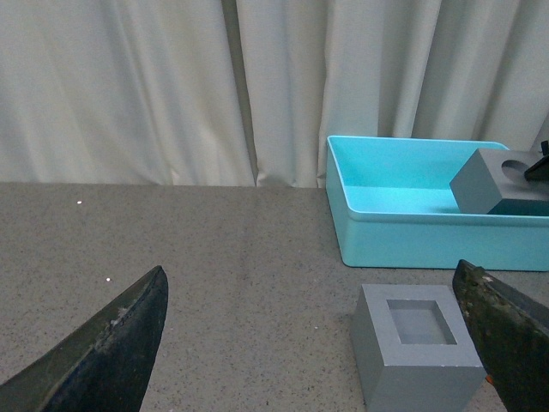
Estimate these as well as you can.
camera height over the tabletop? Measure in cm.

33.3

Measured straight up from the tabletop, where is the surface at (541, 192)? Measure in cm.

11.9

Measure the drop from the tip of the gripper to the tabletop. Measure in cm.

26.1

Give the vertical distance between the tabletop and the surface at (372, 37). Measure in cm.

26.8

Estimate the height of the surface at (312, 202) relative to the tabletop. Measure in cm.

0.0

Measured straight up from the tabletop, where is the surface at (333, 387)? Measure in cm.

0.0

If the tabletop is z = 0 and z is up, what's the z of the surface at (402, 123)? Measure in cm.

13.0

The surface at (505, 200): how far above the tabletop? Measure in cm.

11.4

